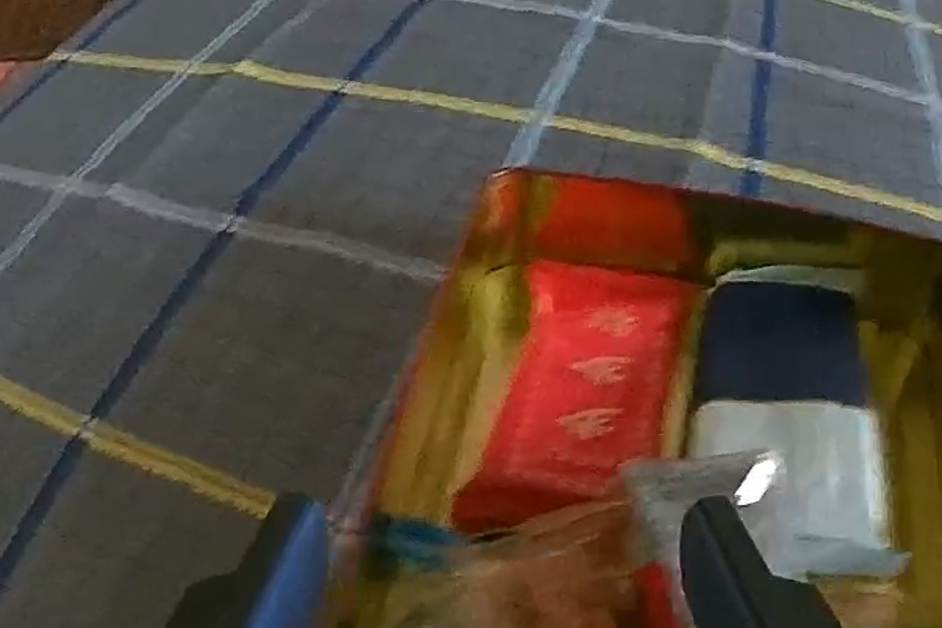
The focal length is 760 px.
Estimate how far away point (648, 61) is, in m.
0.394
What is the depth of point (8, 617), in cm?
19.4
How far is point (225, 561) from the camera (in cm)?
21.3
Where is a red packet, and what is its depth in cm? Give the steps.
Location: (593, 374)
Edge pixels: (510, 385), (661, 433)
Apparent size = sqrt((661 - 510)^2 + (433 - 385)^2) = 158 px
True size: about 4.9 cm
Depth = focal length * true size / apparent size = 760 * 4.9 / 158 = 23.6 cm
